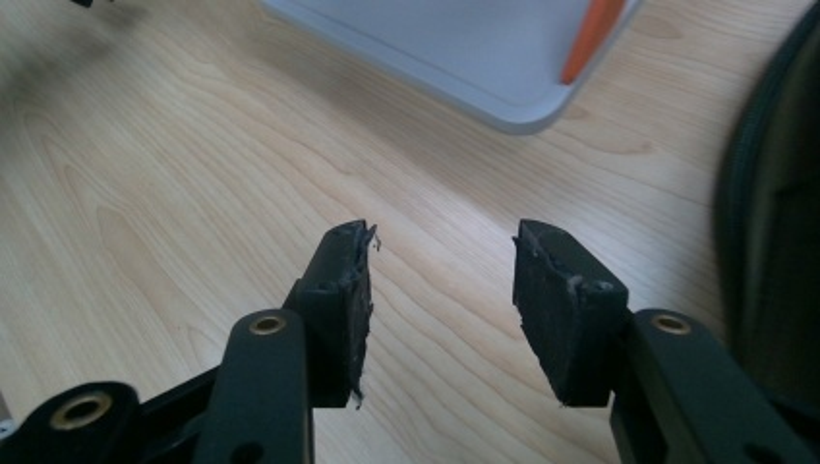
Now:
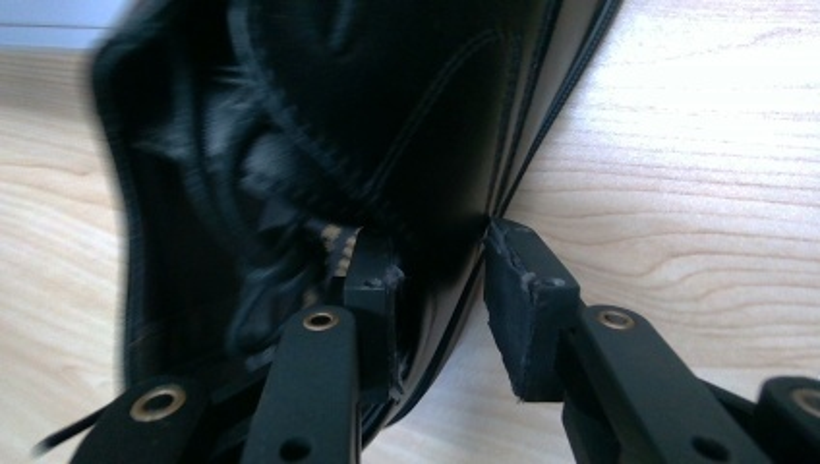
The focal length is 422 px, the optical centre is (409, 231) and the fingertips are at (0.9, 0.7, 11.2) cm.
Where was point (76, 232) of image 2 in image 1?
[291, 206]
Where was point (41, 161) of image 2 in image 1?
[308, 142]
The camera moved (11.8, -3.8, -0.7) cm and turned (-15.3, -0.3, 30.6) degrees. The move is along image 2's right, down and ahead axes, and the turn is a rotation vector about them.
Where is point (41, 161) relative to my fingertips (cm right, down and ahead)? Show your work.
Match in image 1: (308, 142)
Lens distortion: small
Corrected for the turn = (308, 142) rotated by (15.3, 0.3, -30.6) degrees = (238, 92)
Disparity in x = 238 - 41 = 197 px
Pixels from centre = 238 - 409 = -171 px
Depth = (focal length * move right - pixels from centre * move ahead) / disparity = (422 * 11.8 - (-171) * (-0.7)) / 197 = (4979.6 - 119.7) / 197 = 4859.9 / 197 = 24.7 cm
Right of the camera: about -21.8 cm
Down from the camera: about -4.2 cm
From the fingertips = (right, down, depth) - fingertips = (-21.8, -4.2, 24.7) - (0.9, 0.7, 11.2) = (-22.7, -4.9, 13.5) cm
If I closed now, would that point be between the fingertips? no
